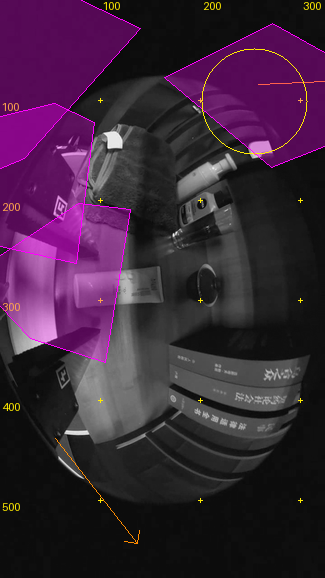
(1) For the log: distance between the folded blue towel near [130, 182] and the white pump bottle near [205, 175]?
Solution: 6.7 inches
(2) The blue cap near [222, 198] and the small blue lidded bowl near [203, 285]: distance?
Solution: 6.5 inches
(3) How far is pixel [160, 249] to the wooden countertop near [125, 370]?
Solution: 7.8 inches
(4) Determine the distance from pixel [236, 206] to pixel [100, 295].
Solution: 14.7 inches
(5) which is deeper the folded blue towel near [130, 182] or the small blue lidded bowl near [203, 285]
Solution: the small blue lidded bowl
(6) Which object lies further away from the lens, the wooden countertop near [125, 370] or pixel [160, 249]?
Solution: pixel [160, 249]
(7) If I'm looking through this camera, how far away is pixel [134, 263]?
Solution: 8.1 inches
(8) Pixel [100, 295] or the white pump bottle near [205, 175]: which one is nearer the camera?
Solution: pixel [100, 295]
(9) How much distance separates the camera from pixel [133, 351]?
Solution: 7.6 inches
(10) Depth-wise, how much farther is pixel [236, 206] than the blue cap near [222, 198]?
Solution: 2.5 inches
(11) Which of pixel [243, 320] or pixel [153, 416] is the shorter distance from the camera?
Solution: pixel [153, 416]
